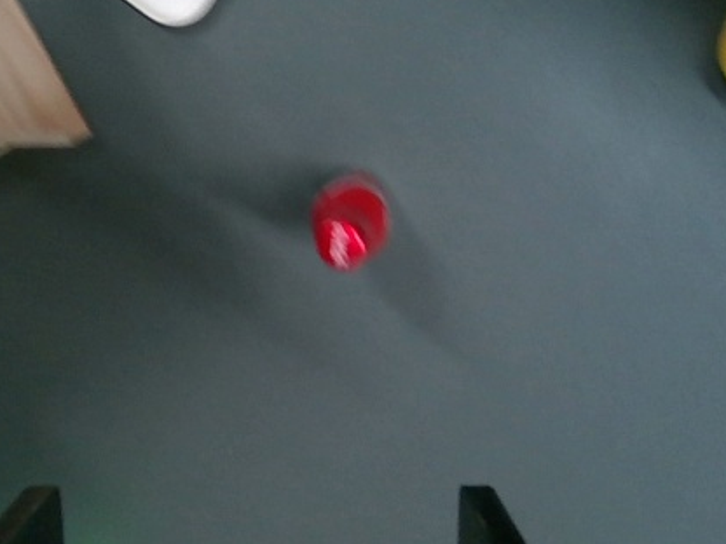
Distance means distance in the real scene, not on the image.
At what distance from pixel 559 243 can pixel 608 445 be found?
189 millimetres

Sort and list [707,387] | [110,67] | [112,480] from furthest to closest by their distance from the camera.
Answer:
1. [112,480]
2. [707,387]
3. [110,67]

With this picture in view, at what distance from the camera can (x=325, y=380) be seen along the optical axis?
1.992 ft

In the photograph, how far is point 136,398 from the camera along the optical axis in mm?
619

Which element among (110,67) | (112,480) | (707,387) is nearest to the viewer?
(110,67)

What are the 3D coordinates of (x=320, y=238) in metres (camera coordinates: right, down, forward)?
(-0.025, -0.020, 0.388)

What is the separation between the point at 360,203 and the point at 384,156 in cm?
13.2

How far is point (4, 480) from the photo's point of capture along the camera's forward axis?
0.65 meters

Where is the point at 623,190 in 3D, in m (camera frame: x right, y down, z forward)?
(0.207, -0.065, 0.558)

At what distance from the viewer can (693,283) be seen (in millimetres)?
575

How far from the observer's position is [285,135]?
1.822 ft

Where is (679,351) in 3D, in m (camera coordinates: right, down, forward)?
(0.263, 0.066, 0.589)

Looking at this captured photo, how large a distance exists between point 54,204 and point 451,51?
0.36m

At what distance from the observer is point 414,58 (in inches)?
21.17

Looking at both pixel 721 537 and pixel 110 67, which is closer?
pixel 110 67

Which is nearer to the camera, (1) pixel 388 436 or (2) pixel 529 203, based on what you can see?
(2) pixel 529 203

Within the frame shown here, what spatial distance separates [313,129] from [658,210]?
0.935 feet

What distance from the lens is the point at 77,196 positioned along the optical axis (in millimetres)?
573

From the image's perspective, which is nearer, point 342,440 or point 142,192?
point 142,192

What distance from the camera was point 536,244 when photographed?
22.47 inches

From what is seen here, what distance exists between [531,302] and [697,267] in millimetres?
133

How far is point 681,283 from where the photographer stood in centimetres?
57.5

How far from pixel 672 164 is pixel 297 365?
1.148ft
